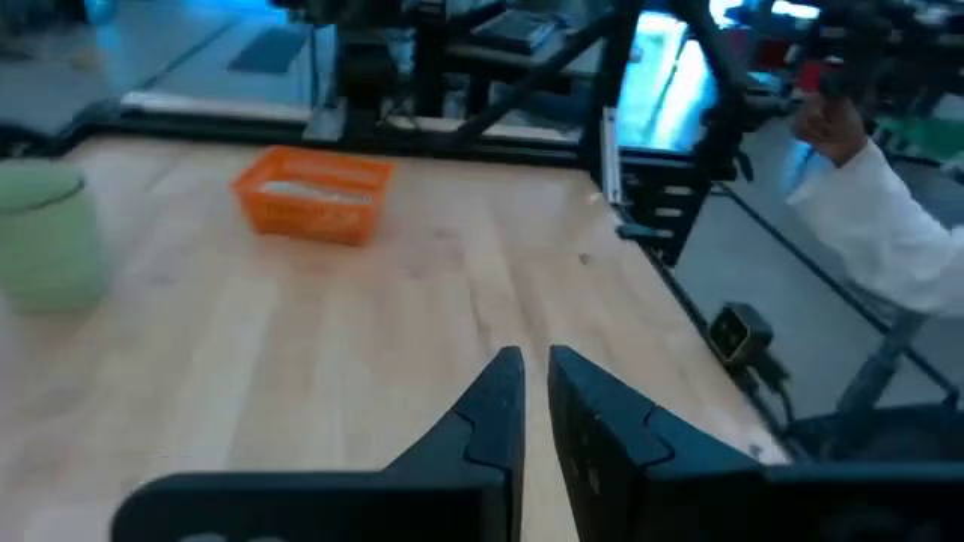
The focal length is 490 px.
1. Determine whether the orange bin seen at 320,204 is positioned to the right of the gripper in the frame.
No.
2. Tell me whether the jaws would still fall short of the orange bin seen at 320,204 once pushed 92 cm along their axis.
No.
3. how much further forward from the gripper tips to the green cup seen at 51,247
Approx. 0.248 m.
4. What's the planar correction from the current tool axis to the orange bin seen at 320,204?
Left by 0.179 m, down by 0.044 m.
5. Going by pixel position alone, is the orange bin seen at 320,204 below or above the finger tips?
Above.
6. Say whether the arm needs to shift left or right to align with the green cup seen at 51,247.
Left.
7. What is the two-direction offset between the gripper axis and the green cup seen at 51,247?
Left by 0.335 m, down by 0.047 m.
